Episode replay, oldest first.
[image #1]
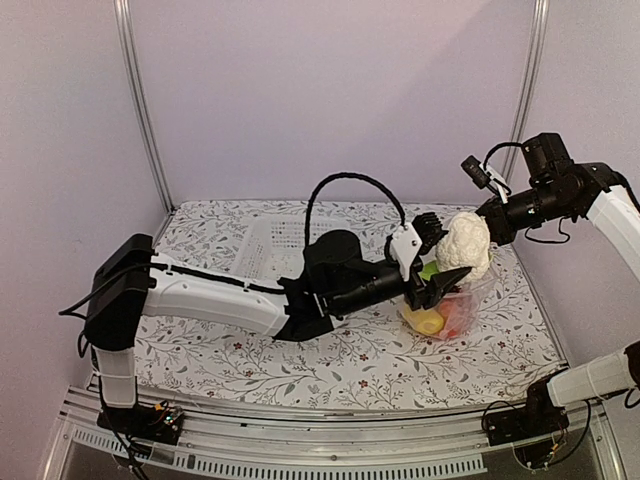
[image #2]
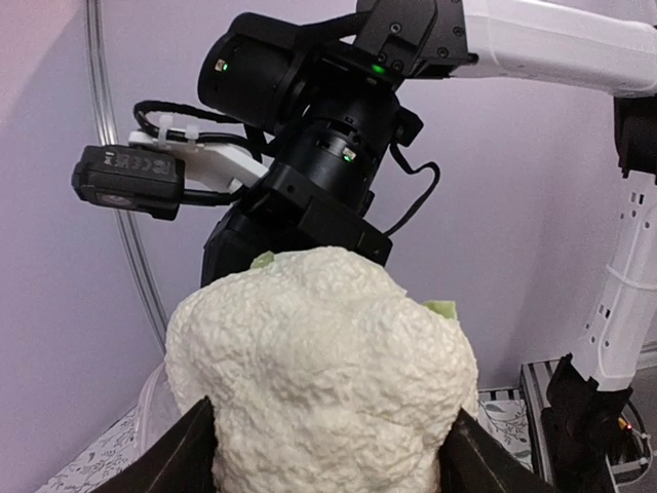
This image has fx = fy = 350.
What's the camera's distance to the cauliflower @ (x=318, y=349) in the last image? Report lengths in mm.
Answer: 74
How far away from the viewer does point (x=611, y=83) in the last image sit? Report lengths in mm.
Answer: 172
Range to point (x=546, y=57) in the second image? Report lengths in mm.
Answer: 171
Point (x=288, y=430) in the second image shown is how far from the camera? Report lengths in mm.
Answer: 70
